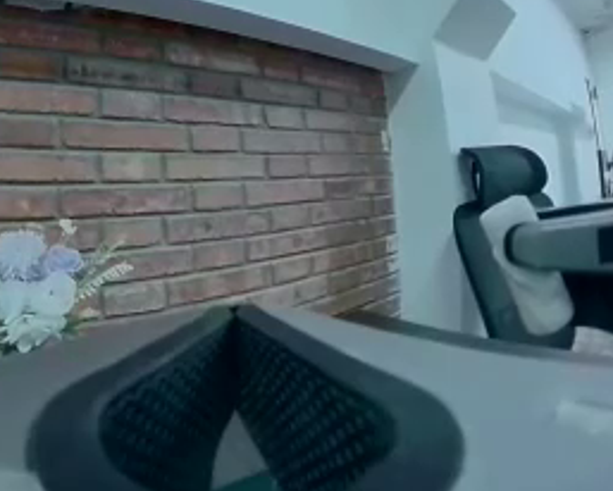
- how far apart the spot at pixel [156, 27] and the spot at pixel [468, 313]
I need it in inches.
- About 41.1in, straight-line.
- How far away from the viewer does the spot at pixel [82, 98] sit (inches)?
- Estimated at 18.8in.
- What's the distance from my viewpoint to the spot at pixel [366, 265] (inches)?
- 40.1in from the camera.
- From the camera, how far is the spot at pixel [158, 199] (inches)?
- 23.7in, roughly.
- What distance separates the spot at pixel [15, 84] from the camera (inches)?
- 15.7in, roughly.
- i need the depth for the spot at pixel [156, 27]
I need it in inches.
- Around 21.4in.
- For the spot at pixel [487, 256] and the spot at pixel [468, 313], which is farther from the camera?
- The spot at pixel [468, 313].
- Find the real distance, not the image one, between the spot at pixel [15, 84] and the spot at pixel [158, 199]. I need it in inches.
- About 12.4in apart.
